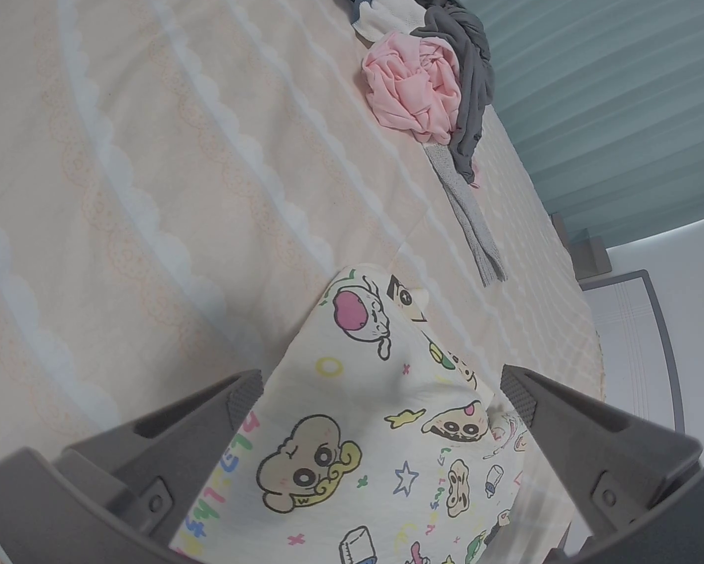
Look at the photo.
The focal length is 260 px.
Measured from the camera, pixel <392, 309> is 6.6 inches away.
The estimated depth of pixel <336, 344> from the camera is 5.2 inches.
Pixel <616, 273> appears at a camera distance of 40.9 inches.
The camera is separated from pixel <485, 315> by 12.8 inches.
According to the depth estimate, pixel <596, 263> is 43.1 inches from the camera.
